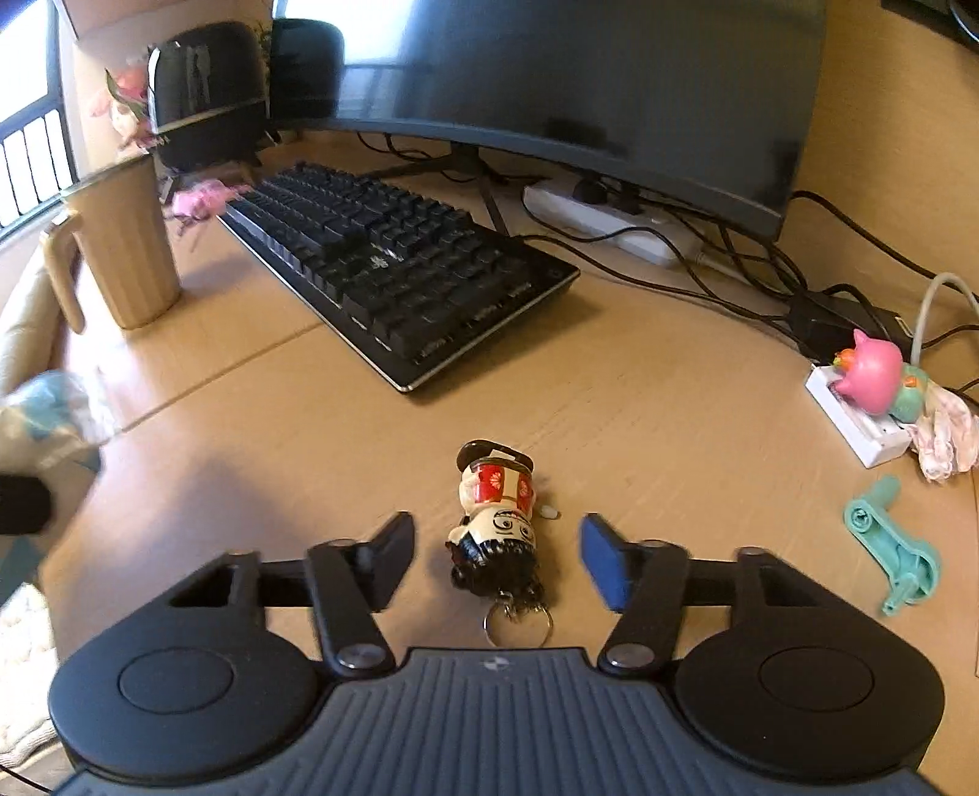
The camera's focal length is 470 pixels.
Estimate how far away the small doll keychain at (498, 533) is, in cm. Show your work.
Physical size: about 3.1 cm
Edges: (447, 539), (534, 530)
Size in the image = sqrt((534 - 447)^2 + (539 - 530)^2) = 87 px
Depth = focal length * physical size / size in the image = 470 * 3.1 / 87 = 16.7 cm
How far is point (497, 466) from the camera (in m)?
0.176
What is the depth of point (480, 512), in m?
0.165
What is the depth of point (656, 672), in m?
0.056
